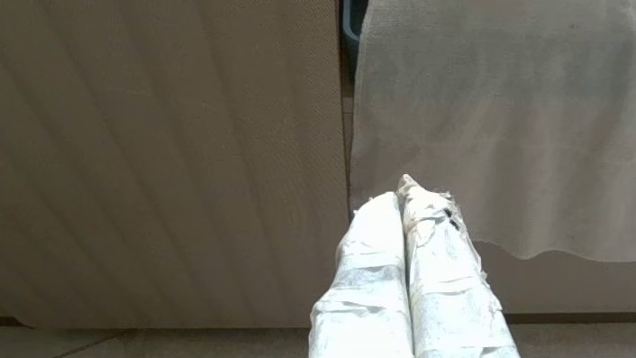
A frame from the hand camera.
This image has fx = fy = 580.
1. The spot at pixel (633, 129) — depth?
15.0 in
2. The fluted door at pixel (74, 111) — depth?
15.5 in
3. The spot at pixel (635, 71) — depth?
13.8 in
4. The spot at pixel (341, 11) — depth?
13.9 in
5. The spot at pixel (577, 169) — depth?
16.5 in
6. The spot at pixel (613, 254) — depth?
19.7 in
